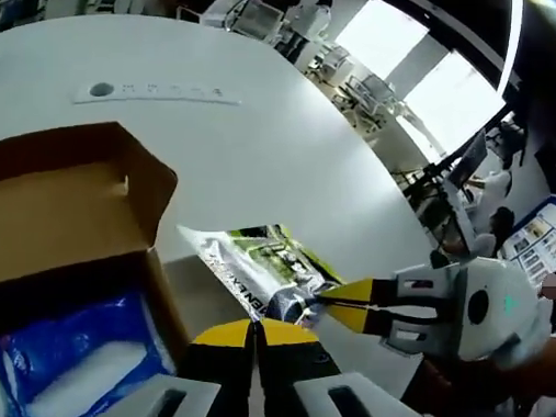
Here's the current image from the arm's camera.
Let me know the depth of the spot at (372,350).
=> about 245 mm
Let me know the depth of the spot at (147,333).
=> about 101 mm
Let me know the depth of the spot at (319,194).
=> about 361 mm
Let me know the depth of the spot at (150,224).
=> about 106 mm
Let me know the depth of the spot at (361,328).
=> about 159 mm
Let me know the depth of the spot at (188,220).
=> about 217 mm
